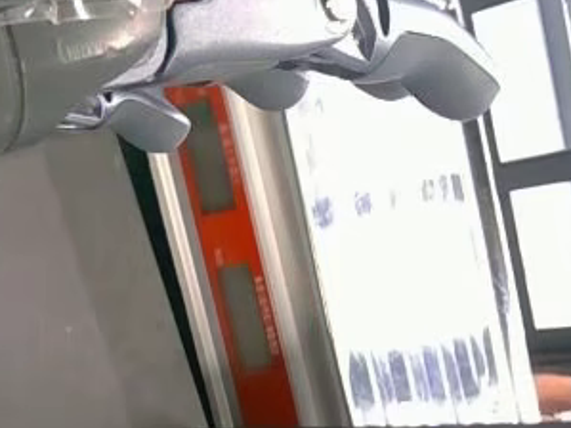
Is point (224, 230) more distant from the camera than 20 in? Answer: no
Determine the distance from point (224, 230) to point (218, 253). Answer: 12 mm
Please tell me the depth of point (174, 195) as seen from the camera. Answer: 403 mm
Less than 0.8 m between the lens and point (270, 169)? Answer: yes
